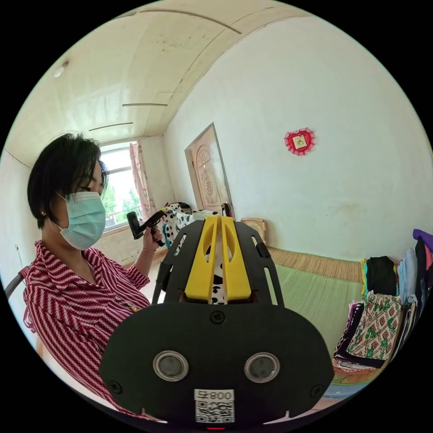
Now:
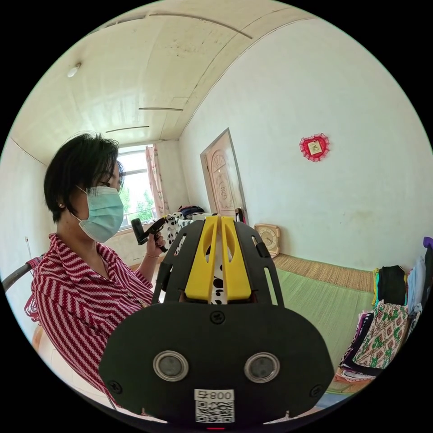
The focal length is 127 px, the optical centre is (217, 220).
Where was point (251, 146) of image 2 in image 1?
[236, 141]
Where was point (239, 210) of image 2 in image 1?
[225, 205]
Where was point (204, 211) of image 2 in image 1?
[190, 207]
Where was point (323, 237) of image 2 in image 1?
[309, 229]
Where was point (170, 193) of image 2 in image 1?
[155, 190]
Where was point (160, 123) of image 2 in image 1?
[144, 119]
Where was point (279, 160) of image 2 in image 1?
[264, 155]
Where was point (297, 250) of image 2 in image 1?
[283, 243]
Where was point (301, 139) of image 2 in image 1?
[286, 133]
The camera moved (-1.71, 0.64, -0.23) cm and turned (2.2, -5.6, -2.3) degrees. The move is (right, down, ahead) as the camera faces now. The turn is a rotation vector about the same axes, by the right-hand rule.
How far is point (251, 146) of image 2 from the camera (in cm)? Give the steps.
In image 1: (236, 141)
Lens distortion: too large to triangulate
Estimated depth ≈ 138.2 cm
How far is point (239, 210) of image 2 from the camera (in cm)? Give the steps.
In image 1: (225, 205)
Lens distortion: small
With the camera's turn undone = (225, 205) rotated by (-2.2, 5.6, 2.3) degrees = (238, 210)
Shift in x = 238 - 239 = -1 px, too small to triangulate
Estimated depth ≈ 178.0 cm
